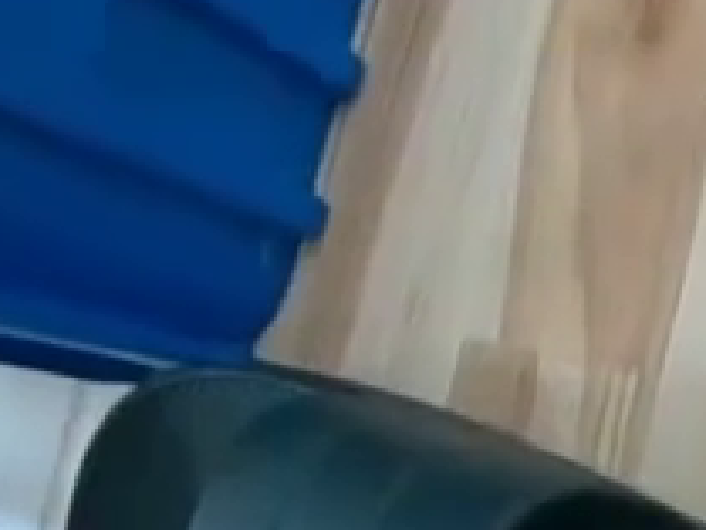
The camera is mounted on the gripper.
Q1. If I'm looking through this camera, how far away is pixel column 684, row 163? No need to be exact. Tell me briefly.
A1. Close to 0.20 m.

Q2. Work out how far pixel column 562, row 234 is from the camera's viewpoint. No need to be exact. Tell me briefly.
A2. I'd estimate 0.21 m.

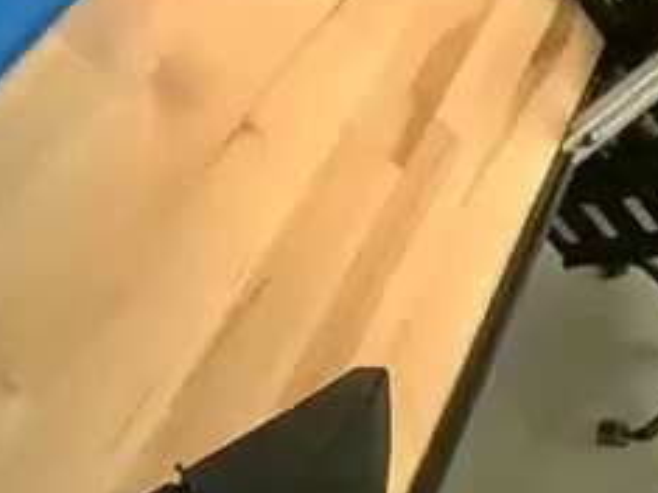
Q3. If I'm looking through this camera, how far away is pixel column 236, row 242? No need to be exact. Tell me briefly.
A3. Close to 0.43 m.

Q4. Work out how far pixel column 194, row 306 is from the camera's viewpoint. No need to be exact. Tell me briefly.
A4. I'd estimate 0.42 m.

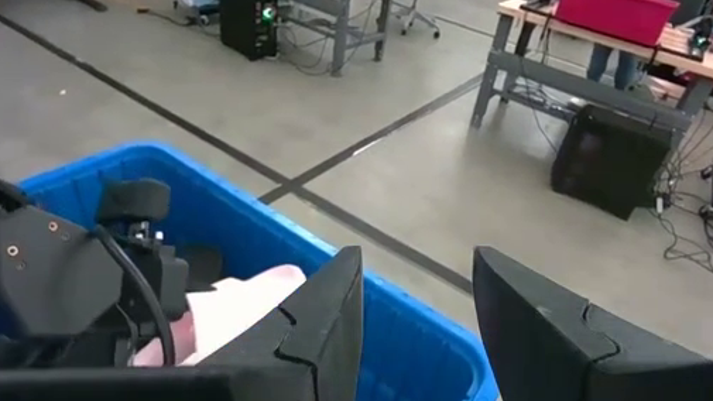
Q5. If I'm looking through this camera, how far away is pixel column 325, row 326? No need to be exact. Tell me briefly.
A5. Close to 0.07 m.

Q6. Work out how far pixel column 397, row 240 is from the camera's viewpoint. No need to be exact. Tell me briefly.
A6. I'd estimate 2.20 m.

